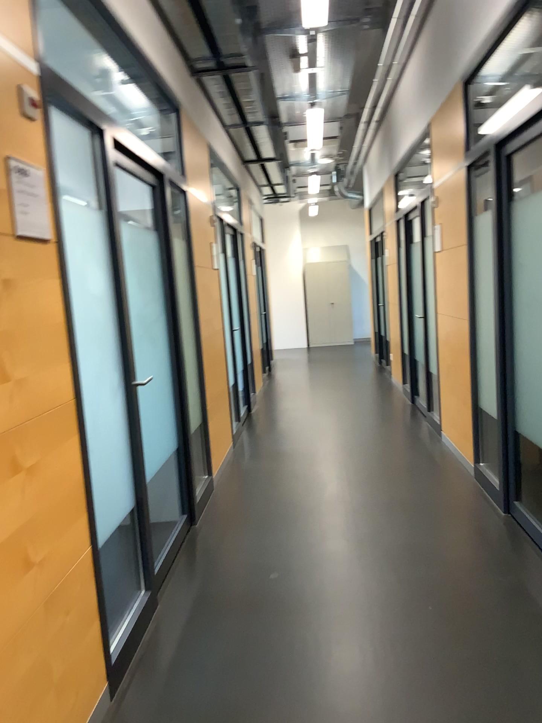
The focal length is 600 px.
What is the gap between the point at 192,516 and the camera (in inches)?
141

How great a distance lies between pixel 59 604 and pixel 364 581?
149 centimetres

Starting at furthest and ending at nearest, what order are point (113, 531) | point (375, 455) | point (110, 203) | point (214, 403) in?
point (375, 455), point (214, 403), point (110, 203), point (113, 531)

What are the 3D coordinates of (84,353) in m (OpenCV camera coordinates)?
(-0.66, -0.02, 2.12)

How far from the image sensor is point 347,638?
2346 mm

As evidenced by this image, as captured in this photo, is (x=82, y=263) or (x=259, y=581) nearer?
(x=82, y=263)

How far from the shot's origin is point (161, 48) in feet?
12.4

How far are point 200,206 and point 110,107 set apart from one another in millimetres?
860

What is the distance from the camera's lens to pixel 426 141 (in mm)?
4531

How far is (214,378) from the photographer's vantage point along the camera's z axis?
170 inches

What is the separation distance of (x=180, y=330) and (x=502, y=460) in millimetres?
2147

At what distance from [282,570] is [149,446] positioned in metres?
0.93

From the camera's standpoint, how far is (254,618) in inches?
99.7

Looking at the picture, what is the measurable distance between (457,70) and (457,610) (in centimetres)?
306

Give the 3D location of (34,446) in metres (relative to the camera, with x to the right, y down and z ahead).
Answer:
(-0.66, 0.24, 1.67)

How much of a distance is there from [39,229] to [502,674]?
83.3 inches

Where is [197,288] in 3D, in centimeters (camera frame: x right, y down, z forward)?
(-51, -49, 413)

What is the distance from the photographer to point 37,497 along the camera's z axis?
1.66 m

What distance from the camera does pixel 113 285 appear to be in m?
2.53

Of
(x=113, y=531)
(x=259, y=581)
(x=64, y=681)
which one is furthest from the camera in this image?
(x=259, y=581)

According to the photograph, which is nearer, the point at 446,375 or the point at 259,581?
the point at 259,581

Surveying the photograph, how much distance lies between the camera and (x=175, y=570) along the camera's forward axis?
301cm

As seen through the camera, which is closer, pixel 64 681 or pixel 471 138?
pixel 64 681
